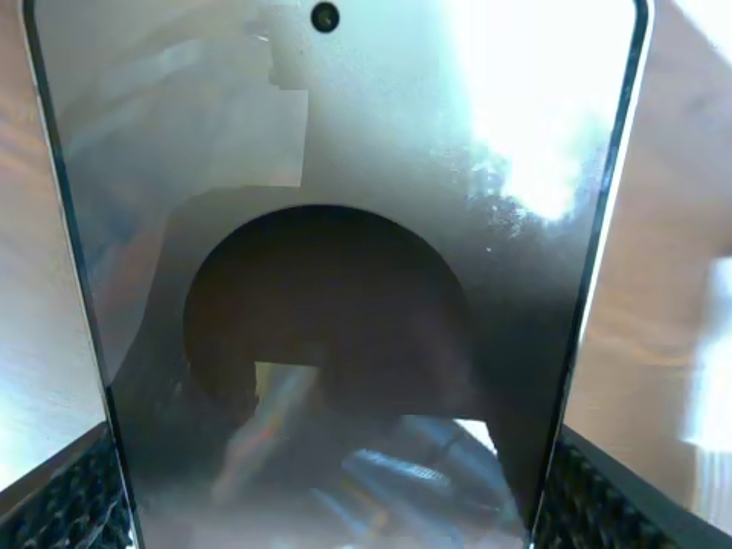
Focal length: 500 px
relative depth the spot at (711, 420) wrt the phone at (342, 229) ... 52 cm
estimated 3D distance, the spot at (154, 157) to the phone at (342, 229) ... 3 cm
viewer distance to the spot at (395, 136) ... 8 cm
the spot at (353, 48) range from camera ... 7 cm
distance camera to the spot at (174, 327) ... 9 cm
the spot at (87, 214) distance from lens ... 8 cm
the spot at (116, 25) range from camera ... 7 cm
